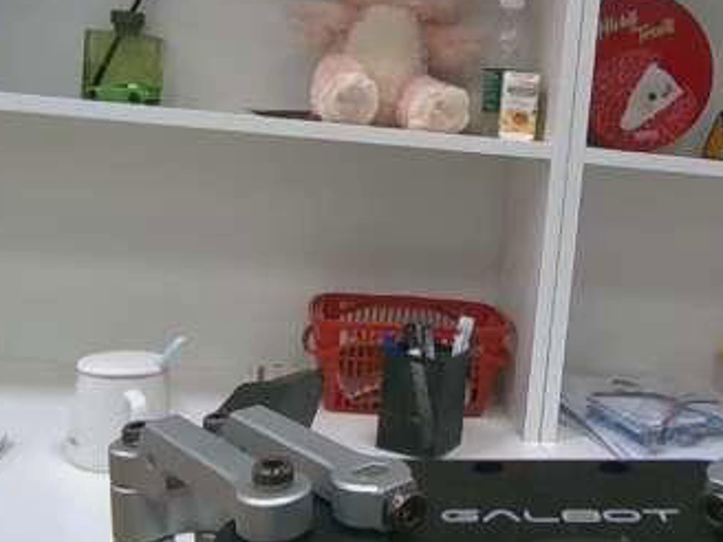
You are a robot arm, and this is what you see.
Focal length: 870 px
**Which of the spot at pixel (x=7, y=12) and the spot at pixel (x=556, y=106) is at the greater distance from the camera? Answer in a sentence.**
In this photo, of the spot at pixel (x=7, y=12) and the spot at pixel (x=556, y=106), the more distant one is the spot at pixel (x=7, y=12).

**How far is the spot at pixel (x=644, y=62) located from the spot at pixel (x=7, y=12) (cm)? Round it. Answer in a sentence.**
In the real scene, the spot at pixel (x=644, y=62) and the spot at pixel (x=7, y=12) are separated by 82 cm, point to point.

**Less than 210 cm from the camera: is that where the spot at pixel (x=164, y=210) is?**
Yes.

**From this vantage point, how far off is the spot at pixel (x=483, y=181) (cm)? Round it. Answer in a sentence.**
Seen from the camera, the spot at pixel (x=483, y=181) lies at a depth of 119 cm.

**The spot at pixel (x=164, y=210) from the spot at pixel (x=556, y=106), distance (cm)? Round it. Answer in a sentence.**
A string stretched from the spot at pixel (x=164, y=210) to the spot at pixel (x=556, y=106) would measure 54 cm.

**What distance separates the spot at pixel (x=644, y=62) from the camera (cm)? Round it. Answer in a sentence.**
As far as I can tell, the spot at pixel (x=644, y=62) is 109 cm from the camera.

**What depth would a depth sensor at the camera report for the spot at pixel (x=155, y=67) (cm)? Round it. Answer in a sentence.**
Seen from the camera, the spot at pixel (x=155, y=67) lies at a depth of 111 cm.

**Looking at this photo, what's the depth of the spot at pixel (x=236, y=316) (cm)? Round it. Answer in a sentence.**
The spot at pixel (x=236, y=316) lies at roughly 121 cm from the camera.

